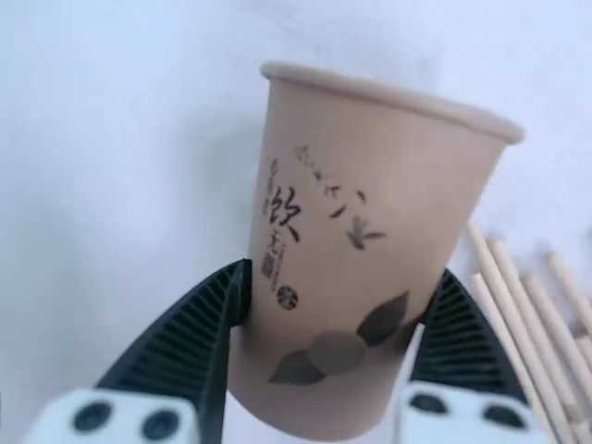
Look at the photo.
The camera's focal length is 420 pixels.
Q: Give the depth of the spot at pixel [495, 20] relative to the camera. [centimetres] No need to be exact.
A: 18
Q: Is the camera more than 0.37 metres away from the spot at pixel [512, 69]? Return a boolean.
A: False
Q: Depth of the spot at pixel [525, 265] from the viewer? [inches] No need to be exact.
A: 7
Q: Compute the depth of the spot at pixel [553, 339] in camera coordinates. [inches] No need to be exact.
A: 7
